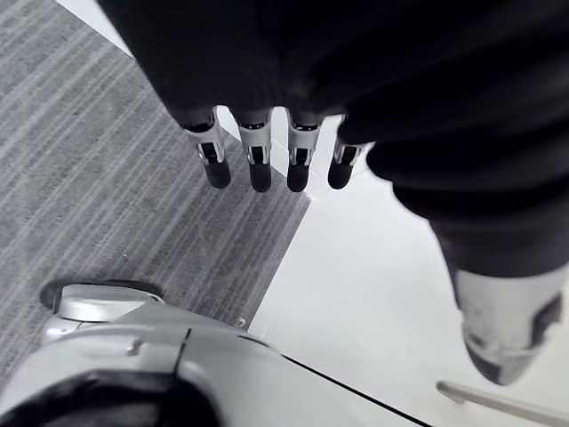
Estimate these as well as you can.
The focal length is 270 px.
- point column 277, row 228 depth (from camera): 73.6cm
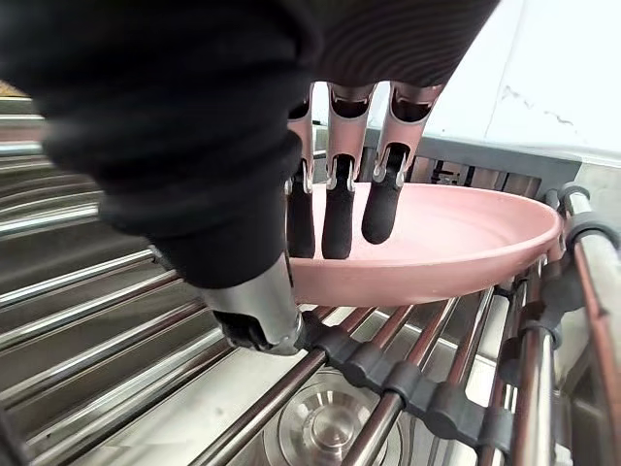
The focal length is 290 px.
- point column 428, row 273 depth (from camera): 9.4cm
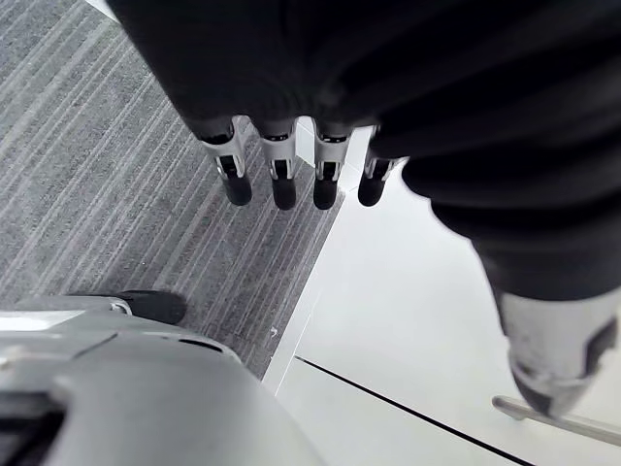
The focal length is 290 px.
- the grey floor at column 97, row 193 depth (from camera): 55.2cm
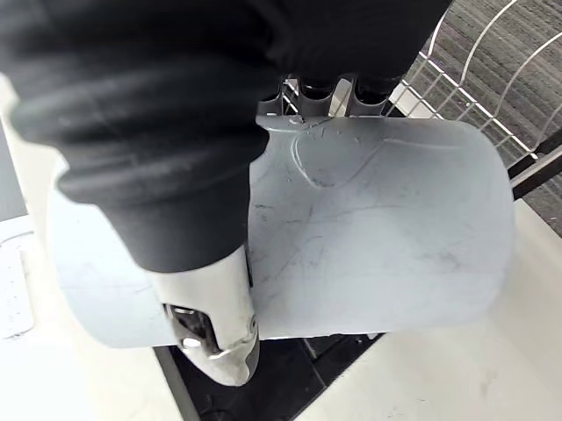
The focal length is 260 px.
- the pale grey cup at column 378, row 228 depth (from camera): 8.1cm
